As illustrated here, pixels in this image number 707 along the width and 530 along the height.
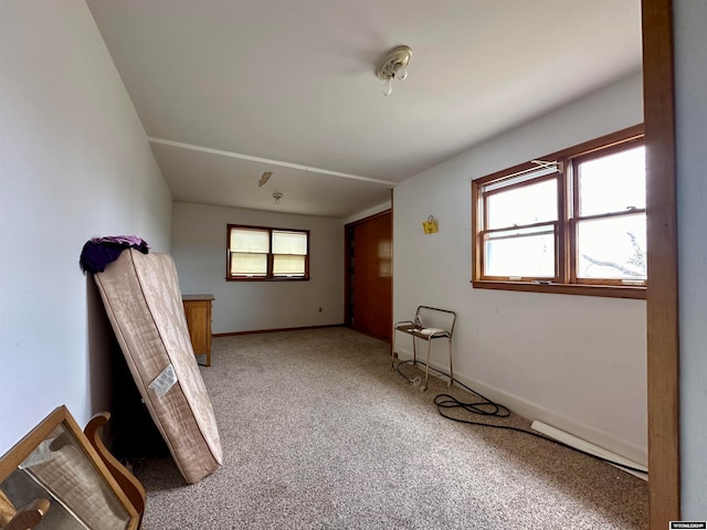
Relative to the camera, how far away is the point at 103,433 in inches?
62.0

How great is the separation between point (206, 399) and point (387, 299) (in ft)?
10.6

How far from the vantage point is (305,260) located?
573 centimetres

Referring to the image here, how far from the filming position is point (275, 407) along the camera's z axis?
2.35 metres

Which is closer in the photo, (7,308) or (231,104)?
(7,308)

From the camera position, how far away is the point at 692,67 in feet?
1.79

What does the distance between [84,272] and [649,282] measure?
2014 millimetres

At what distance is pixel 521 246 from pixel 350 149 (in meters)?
1.80

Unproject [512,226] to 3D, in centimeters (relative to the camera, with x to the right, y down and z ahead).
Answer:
(140, -34, 244)

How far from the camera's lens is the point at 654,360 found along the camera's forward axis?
59 centimetres

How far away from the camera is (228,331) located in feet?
16.4

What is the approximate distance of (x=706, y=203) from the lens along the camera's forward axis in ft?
1.75

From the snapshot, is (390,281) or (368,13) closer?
(368,13)

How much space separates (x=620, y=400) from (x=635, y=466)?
0.35m

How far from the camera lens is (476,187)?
8.82 ft

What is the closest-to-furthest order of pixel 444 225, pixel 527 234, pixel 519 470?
1. pixel 519 470
2. pixel 527 234
3. pixel 444 225

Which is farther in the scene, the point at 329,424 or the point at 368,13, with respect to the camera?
the point at 329,424

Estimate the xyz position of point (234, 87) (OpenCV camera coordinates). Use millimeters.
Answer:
(-766, -1143, 1777)

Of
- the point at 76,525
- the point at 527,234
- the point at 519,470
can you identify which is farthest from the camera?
the point at 527,234

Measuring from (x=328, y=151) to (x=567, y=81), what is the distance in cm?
189

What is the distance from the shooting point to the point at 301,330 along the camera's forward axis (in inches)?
216

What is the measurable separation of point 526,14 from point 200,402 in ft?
8.83

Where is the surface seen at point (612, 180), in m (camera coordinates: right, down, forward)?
(1.74, -0.57, 1.85)
